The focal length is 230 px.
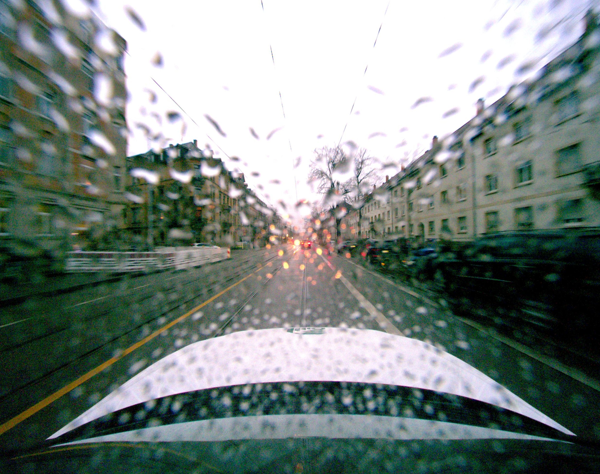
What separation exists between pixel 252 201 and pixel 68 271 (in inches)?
2593

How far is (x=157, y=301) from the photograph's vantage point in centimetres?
1294

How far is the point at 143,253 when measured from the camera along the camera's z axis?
40.5ft

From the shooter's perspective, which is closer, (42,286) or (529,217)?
(42,286)

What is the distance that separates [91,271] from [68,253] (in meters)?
1.21

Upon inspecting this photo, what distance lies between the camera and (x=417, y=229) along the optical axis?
102ft

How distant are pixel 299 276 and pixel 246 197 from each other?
198 ft

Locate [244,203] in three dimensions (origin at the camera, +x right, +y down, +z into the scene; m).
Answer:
(-14.96, -8.73, 63.19)

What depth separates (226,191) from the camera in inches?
2016

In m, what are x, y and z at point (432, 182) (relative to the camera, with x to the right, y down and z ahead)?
(15.48, -6.30, 27.27)

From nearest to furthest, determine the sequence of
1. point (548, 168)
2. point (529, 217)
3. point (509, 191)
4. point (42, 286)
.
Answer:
point (42, 286) < point (548, 168) < point (529, 217) < point (509, 191)

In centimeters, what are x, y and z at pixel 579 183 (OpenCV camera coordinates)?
(1421, -266, 1177)

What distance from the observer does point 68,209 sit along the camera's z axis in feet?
55.9

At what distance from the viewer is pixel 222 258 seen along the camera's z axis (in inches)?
799

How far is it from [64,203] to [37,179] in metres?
2.07

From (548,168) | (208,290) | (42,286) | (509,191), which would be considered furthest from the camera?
(509,191)

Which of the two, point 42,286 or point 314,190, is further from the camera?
point 314,190

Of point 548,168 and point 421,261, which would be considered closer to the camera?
point 421,261

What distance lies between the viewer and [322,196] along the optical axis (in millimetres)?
55185

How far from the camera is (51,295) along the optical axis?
1035 cm

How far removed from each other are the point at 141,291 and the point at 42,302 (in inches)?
138

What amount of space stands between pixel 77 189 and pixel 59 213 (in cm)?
228

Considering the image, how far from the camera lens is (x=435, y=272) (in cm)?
722
